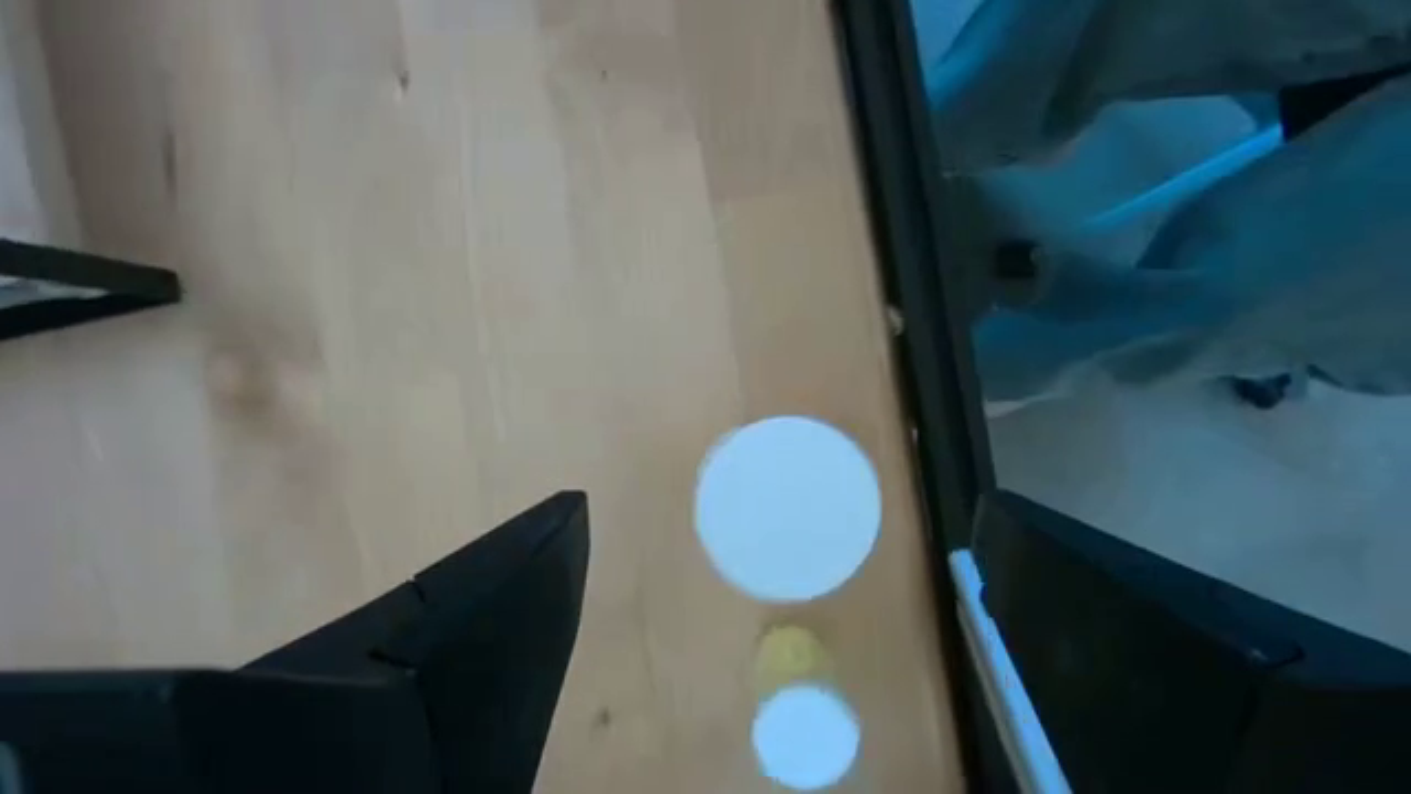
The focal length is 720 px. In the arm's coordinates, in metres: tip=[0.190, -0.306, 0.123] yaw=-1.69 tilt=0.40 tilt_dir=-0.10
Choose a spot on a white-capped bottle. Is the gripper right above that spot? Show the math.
White-capped bottle: at (788, 508)
Going straight down, the gripper lands at: (757, 497)
Gap right in the picture ≈ 0.007 m
Gap up in the picture ≈ -0.002 m
Picture right, in the arm's axes = (cos(yaw), sin(yaw)) = (cos(-1.69), sin(-1.69)) = (-0.119, -0.993)
Picture up, in the arm's axes = (-sin(yaw), cos(yaw)) = (0.993, -0.119)
Move = gap right × picture right + gap up × picture up = 0.007 × (-0.119, -0.993) + (-0.002) × (0.993, -0.119) = (-0.003, -0.007) m
Target = tip + move = (0.190, -0.306) + (-0.003, -0.007) = (0.187, -0.313) m
Length of the move = √((-0.003)² + (-0.007)²) = 0.008 m
Lined up (within 0.02 m)? 0.008 < 0.02, so yes
